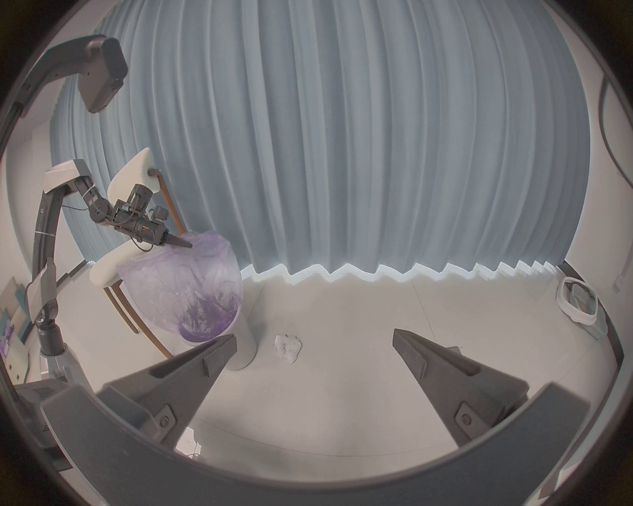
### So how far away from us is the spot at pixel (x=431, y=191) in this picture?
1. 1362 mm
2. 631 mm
2

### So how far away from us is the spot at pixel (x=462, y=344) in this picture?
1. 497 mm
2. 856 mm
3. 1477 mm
1

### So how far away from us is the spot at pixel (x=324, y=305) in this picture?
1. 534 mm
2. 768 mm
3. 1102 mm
2

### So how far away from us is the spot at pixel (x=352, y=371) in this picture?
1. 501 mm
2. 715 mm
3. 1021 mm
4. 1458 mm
1

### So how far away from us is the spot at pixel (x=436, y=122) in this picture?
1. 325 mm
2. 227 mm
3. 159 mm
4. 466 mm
4

